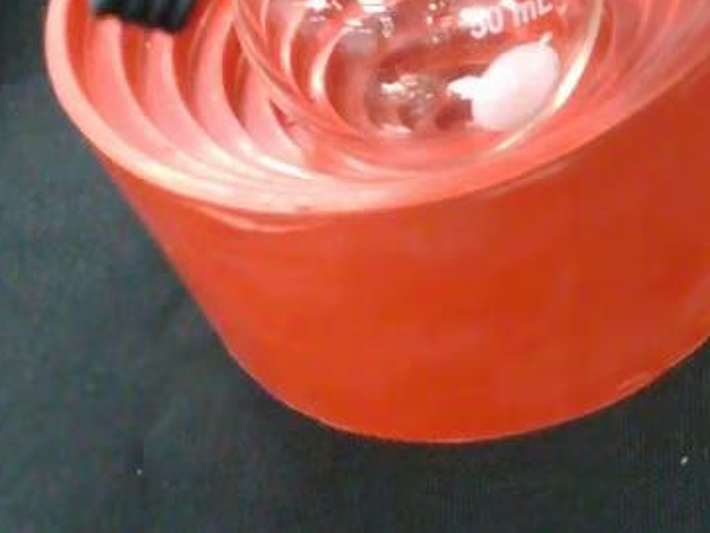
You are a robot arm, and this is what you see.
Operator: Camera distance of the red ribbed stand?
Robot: 135 mm
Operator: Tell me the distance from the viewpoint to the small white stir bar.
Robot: 150 mm
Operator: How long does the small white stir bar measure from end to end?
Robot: 13 mm
